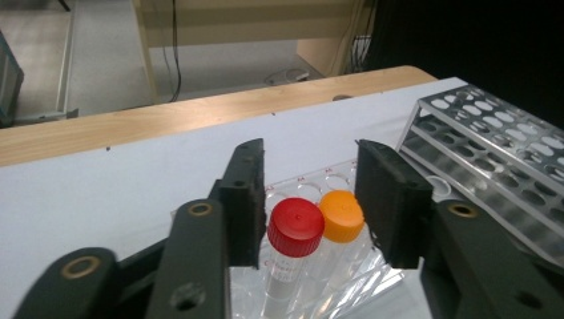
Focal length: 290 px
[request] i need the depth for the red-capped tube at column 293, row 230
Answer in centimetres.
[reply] Looks like 10.4 cm.
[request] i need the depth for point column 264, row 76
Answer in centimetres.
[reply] Looks like 197.6 cm.
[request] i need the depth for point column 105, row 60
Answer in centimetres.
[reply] Looks like 195.0 cm.
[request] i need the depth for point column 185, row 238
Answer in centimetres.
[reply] Looks like 6.3 cm.
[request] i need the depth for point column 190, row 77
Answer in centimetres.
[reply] Looks like 185.7 cm.
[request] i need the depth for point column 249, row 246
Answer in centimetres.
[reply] Looks like 8.3 cm.
